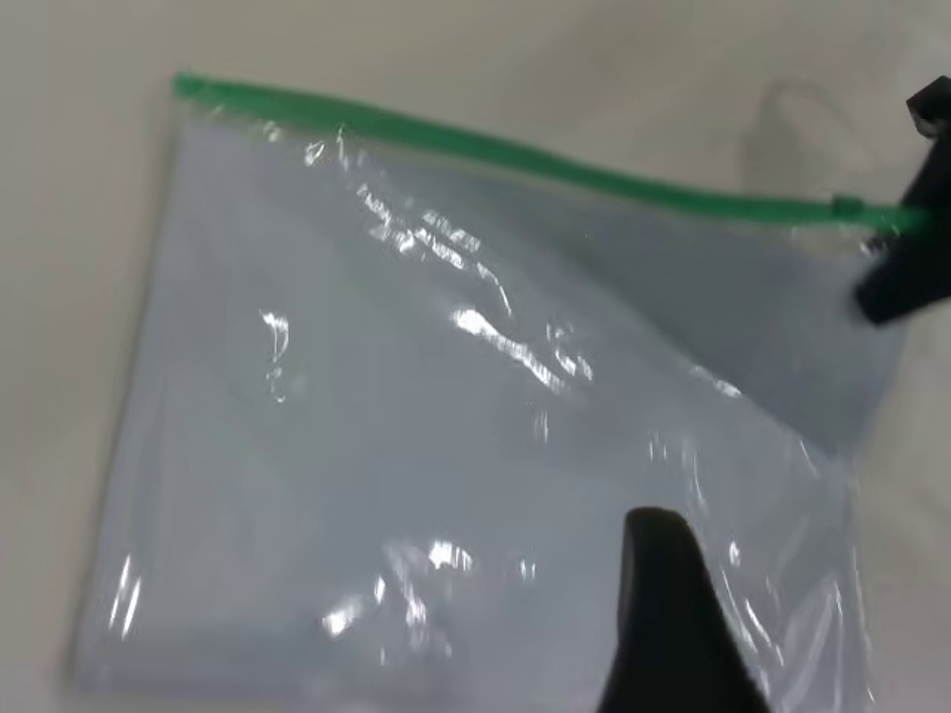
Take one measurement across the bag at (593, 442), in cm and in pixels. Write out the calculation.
True size ≈ 30.3 cm
Edges: (127, 399), (852, 467)
Size in the image = √((852 - 127)² + (467 - 399)²) = 728 px
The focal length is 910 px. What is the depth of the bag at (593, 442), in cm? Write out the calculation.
Depth = focal length · true size / size in the image = 910 · 30.3 / 728 = 37.9 cm
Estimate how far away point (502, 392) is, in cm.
38.6
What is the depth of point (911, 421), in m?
0.391
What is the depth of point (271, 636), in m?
0.343
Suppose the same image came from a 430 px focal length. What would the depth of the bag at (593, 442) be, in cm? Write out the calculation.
Depth = focal length · true size / size in the image = 430 · 30.3 / 728 = 17.9 cm
